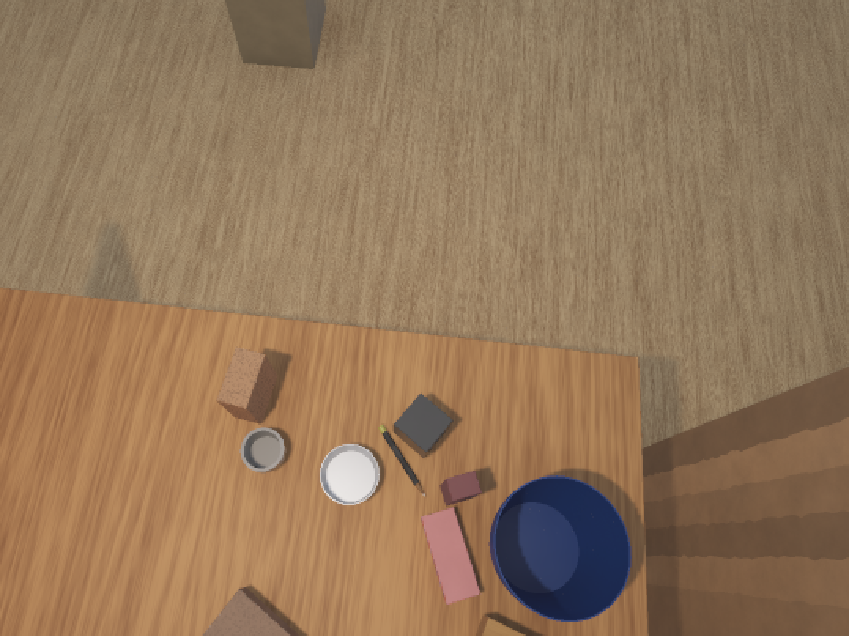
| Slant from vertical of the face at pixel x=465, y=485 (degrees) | 89 |
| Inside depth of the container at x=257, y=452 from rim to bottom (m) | 0.028 |
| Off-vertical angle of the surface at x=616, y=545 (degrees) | 5 |
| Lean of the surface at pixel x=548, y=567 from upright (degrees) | 90 |
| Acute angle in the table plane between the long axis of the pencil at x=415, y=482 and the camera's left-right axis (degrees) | 56 |
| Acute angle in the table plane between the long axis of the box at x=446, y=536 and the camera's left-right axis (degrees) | 73 |
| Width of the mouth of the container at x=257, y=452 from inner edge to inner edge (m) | 0.047 |
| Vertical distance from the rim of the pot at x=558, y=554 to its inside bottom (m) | 0.120 |
